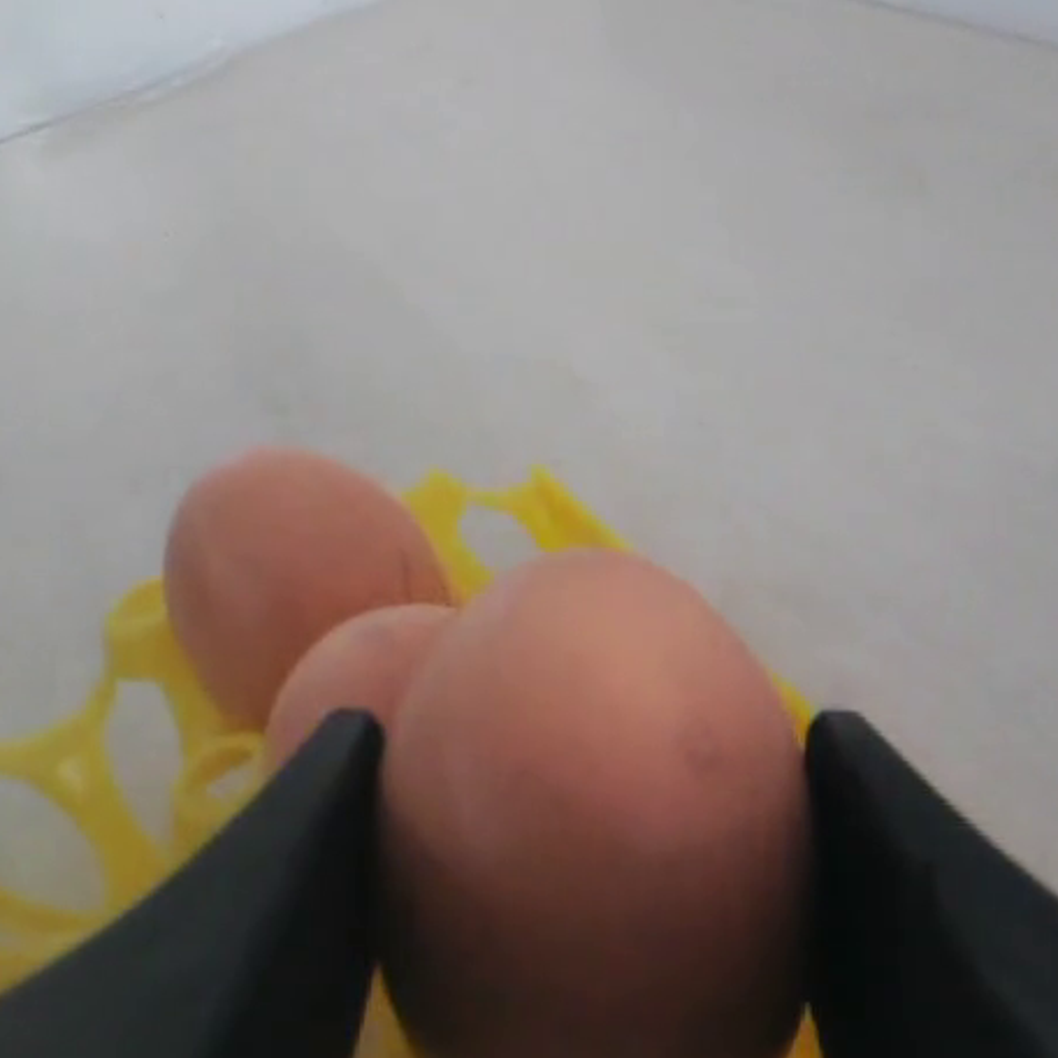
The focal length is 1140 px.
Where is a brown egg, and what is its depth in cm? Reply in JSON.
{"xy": [597, 827], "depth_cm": 8.8}
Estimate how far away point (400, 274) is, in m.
0.394
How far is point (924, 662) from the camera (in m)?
0.220
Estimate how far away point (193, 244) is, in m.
0.451
